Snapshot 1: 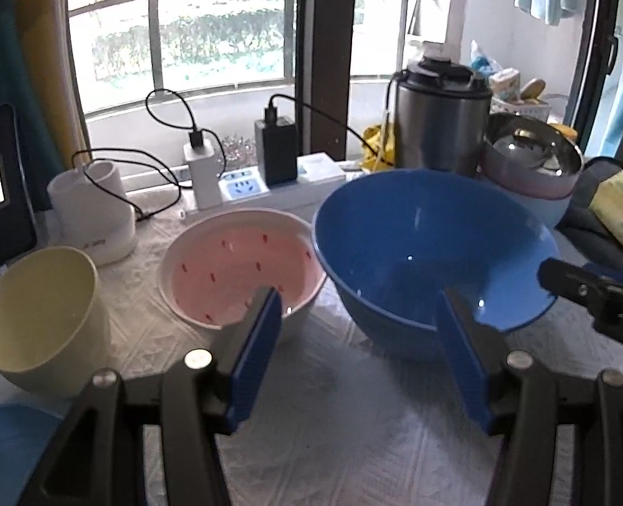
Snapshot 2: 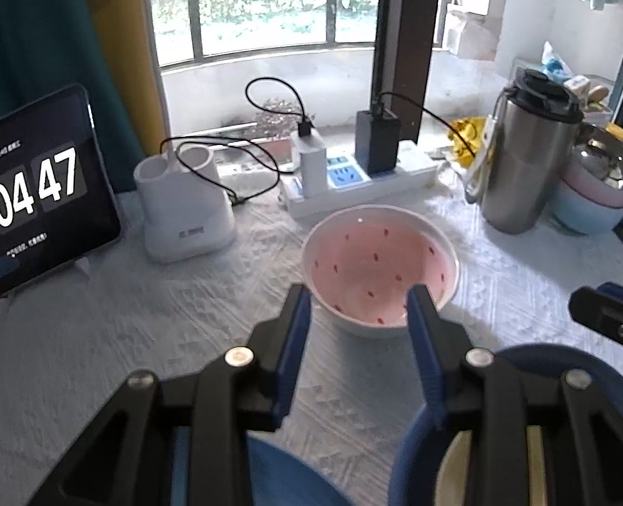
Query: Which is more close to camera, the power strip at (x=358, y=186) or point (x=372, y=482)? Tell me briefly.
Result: point (x=372, y=482)
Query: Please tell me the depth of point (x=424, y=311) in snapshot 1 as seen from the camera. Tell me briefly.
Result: About 24.6 cm.
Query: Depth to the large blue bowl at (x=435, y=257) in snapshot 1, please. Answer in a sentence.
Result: It's about 26.9 cm away.
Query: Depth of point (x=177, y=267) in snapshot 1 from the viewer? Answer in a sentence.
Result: It's about 23.8 cm away.
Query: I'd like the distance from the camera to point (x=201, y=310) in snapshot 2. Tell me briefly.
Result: About 28.6 cm from the camera.
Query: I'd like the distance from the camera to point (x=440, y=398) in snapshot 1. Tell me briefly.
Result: About 19.8 cm.
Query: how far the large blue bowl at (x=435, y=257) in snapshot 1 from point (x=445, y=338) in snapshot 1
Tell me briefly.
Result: Around 18.1 cm, point to point.
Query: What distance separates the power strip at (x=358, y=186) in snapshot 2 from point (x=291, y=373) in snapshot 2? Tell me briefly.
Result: 29.5 cm or so.
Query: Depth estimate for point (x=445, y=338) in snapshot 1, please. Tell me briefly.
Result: Depth: 10.0 cm.
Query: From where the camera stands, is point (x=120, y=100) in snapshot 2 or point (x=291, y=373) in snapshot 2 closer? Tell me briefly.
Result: Point (x=291, y=373) in snapshot 2, I think.
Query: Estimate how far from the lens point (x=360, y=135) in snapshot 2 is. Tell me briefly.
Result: Close to 35.5 cm.
